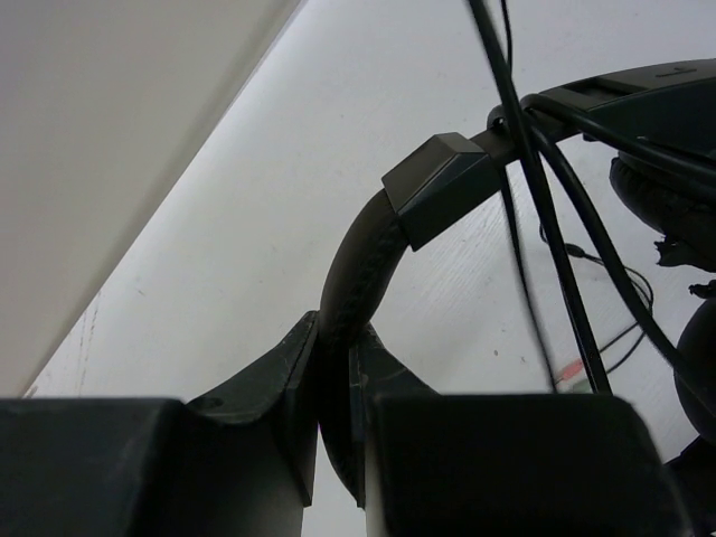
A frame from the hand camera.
The depth of point 48,394 is 63.3 cm.
Of point 60,18 and point 57,298, the lower depth value goes to point 60,18.
In terms of distance to the camera, between point 593,111 and point 498,322 the larger belongs to point 498,322.
